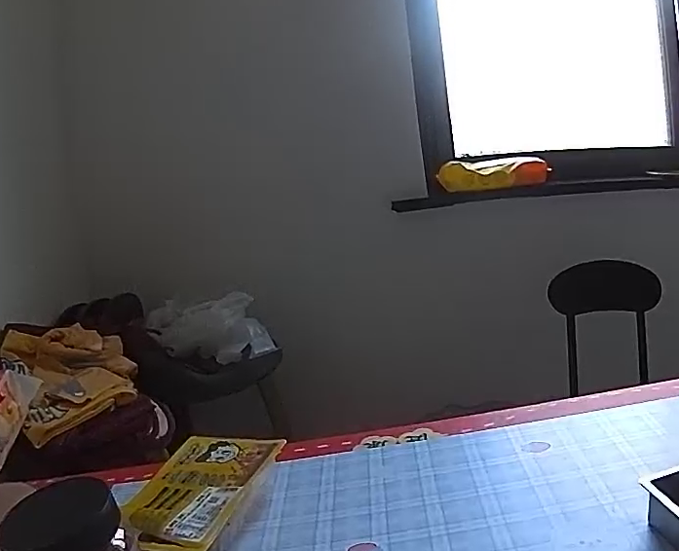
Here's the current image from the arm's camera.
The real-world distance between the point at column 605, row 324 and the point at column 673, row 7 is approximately 0.9 m.
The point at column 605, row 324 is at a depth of 1.3 m.
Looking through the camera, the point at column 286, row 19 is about 1.3 m away.
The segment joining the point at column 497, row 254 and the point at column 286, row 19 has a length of 0.7 m.
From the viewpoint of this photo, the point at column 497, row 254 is 1.4 m away.
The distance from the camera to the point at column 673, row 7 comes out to 1.3 m.
